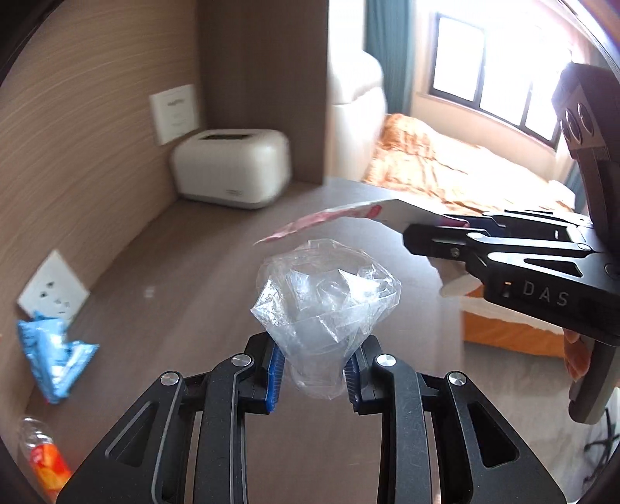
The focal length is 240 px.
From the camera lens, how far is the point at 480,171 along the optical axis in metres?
1.186

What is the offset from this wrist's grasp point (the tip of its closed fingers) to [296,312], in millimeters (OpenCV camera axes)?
(-5, -15, -42)

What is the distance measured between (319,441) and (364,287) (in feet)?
0.411

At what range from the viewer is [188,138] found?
1.044ft

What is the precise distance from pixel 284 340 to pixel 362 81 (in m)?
0.948

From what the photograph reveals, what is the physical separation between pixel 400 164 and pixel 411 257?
3.248 feet

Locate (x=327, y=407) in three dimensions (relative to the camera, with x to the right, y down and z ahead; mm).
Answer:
(12, 111, 155)

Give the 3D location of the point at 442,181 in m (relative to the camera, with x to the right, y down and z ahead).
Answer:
(0.633, -0.375, 0.979)

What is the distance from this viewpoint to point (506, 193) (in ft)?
3.333

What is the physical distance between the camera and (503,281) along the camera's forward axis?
0.206ft

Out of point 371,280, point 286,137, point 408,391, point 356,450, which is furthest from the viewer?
point 286,137

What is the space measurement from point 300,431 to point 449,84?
2643 mm

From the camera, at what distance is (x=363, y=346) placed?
88 millimetres

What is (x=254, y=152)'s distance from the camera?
0.874 feet

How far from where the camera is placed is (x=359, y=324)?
0.296 ft

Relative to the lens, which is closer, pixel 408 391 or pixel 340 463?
pixel 408 391

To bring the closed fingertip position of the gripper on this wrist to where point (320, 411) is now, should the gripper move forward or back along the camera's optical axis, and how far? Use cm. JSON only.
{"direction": "forward", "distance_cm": 2.2}

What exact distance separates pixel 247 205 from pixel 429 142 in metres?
1.450

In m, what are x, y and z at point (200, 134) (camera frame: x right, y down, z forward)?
(-0.178, -0.200, 0.316)

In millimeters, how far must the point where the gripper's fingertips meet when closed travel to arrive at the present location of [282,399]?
80

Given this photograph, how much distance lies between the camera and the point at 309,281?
0.098m

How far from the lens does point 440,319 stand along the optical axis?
0.207 metres

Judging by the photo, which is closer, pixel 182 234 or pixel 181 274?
pixel 181 274

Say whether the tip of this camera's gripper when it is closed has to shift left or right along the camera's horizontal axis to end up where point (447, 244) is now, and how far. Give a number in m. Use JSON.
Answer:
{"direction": "right", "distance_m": 0.071}

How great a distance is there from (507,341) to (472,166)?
43.65 inches

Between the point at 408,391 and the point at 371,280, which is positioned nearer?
the point at 408,391

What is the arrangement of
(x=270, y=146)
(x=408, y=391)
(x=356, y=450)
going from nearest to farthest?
(x=408, y=391)
(x=356, y=450)
(x=270, y=146)
